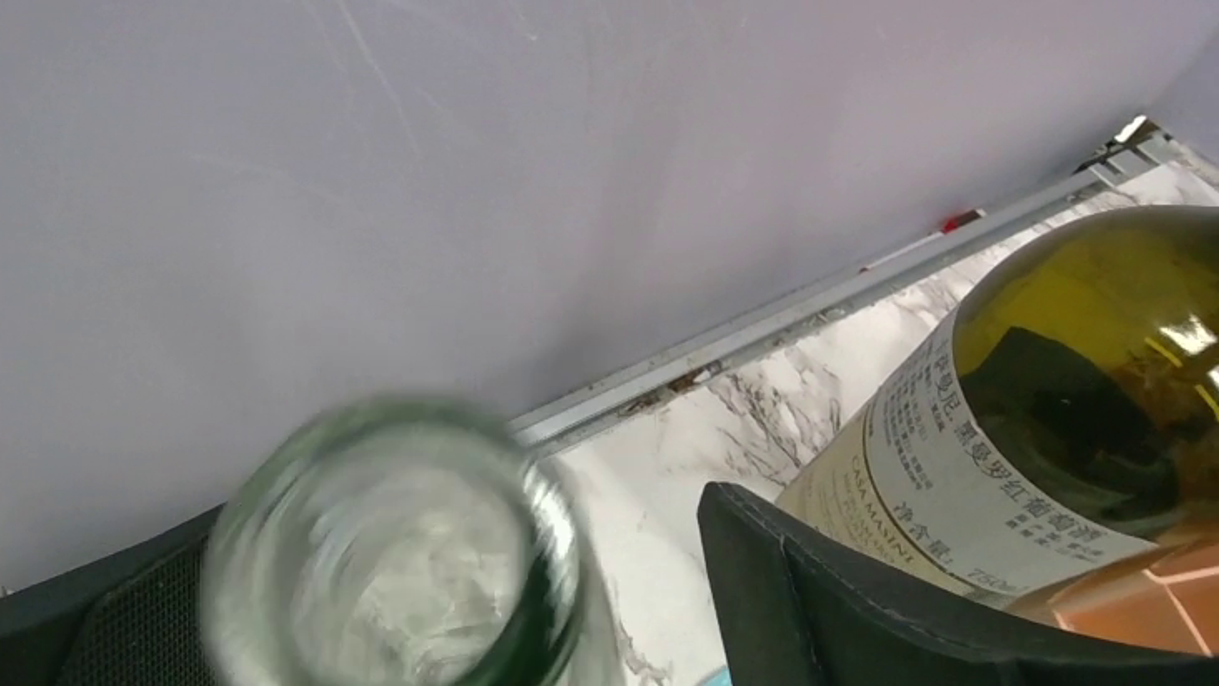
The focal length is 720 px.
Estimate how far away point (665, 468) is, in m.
0.342
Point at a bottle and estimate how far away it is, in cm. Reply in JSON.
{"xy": [1023, 465], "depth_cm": 15.0}
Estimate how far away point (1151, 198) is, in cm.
45.8
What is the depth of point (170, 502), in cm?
29.5
